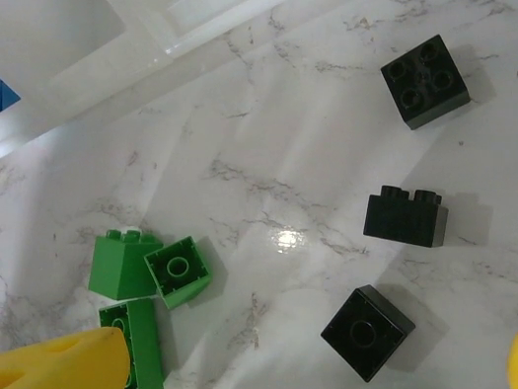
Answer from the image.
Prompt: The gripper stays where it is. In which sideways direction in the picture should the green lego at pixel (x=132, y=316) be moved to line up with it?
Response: Right.

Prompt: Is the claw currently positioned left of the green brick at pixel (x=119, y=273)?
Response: No.

